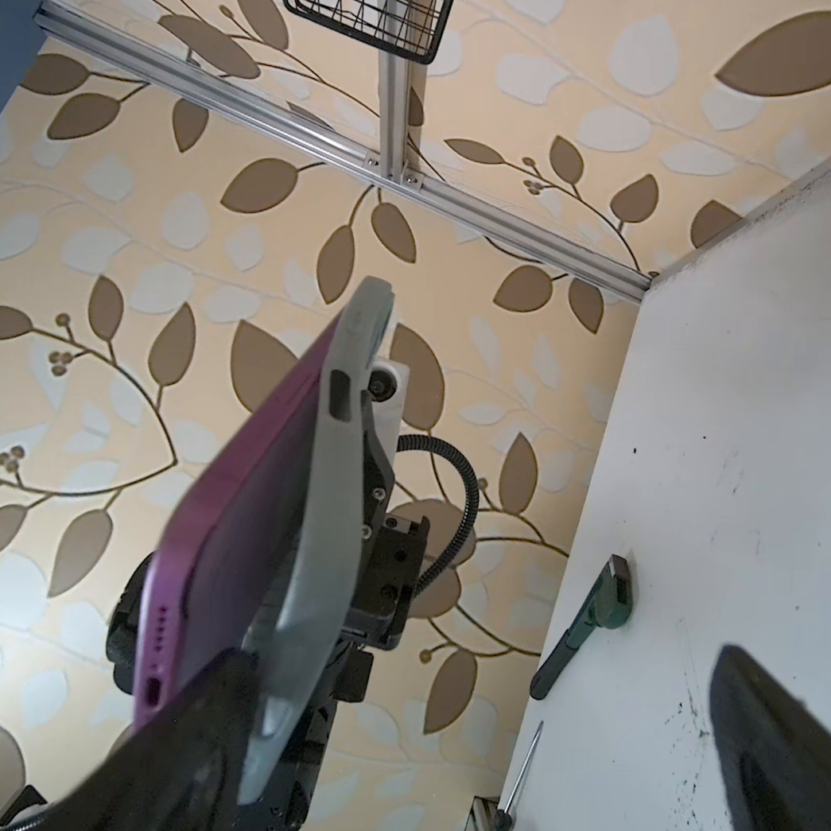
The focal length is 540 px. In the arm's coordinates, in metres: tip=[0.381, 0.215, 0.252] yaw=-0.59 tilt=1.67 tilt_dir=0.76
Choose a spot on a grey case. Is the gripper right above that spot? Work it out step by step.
Grey case: pixel (328, 503)
Spot straight below the gripper: (476, 678)
Error right in the image ≈ 0.005 m, ignoring height (the point only appears left of the landing spot because of the viewpoint)
Error up in the image ≈ 0.023 m
Image right, in the arm's axes = (cos(yaw), sin(yaw)) = (cos(-0.59), sin(-0.59)) = (0.831, -0.556)
Image up, in the arm's axes = (-sin(yaw), cos(yaw)) = (0.556, 0.831)
Move = error right * image right + error up * image up = 0.005 * (0.831, -0.556) + 0.023 * (0.556, 0.831) = (0.017, 0.016) m
New position = tip + move = (0.381, 0.215) + (0.017, 0.016) = (0.398, 0.231) m
Length of the move = sqrt(0.017^2 + 0.016^2) = 0.023 m
Lined up (within 0.02 m)? 0.023 >= 0.02, so no
